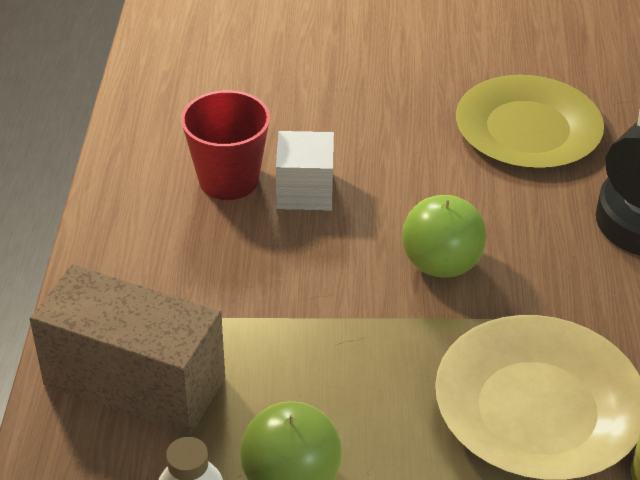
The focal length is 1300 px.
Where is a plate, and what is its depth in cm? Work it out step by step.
Location: (529, 121)
Opposite edges: (457, 121), (602, 121)
Apparent size = 602 − 457 = 145 px
Actual size ≈ 15.8 cm
Depth = focal length × actual size ÷ apparent size = 1300 × 15.8 ÷ 145 = 141.7 cm
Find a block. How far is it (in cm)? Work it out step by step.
Location: (304, 170)
Opposite edges: (303, 209), (305, 132)
Apparent size = √((305 − 303)² + (209 − 132)²) = 77 px
Actual size ≈ 7.9 cm
Depth = focal length × actual size ÷ apparent size = 1300 × 7.9 ÷ 77 = 133.4 cm
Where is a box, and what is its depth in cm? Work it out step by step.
Location: (130, 348)
Opposite edges: (33, 313), (223, 379)
Apparent size = √((223 − 33)² + (379 − 313)²) = 201 px
Actual size ≈ 17.6 cm
Depth = focal length × actual size ÷ apparent size = 1300 × 17.6 ÷ 201 = 113.8 cm
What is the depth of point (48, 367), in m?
1.142
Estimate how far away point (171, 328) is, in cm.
109.5
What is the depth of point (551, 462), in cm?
109.8
